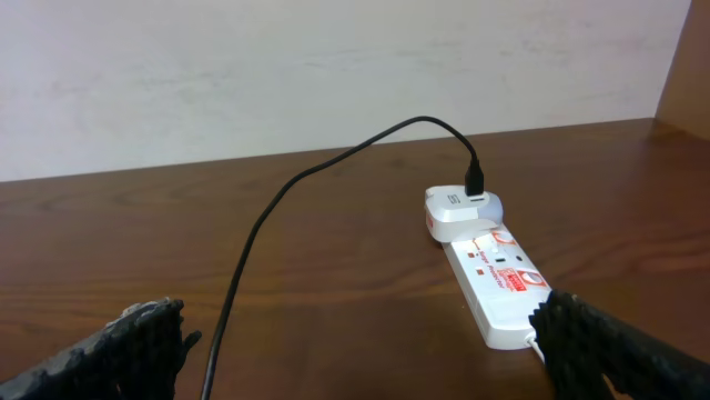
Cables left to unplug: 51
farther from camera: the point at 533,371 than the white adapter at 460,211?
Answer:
No.
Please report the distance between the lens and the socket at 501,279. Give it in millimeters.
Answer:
297
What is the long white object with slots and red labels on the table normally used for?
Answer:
It is used to supply mains power to several plugged-in devices.
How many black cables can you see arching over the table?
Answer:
One
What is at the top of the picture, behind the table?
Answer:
A pale wall
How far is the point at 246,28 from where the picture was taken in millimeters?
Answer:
528
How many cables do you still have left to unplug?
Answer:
51 cables
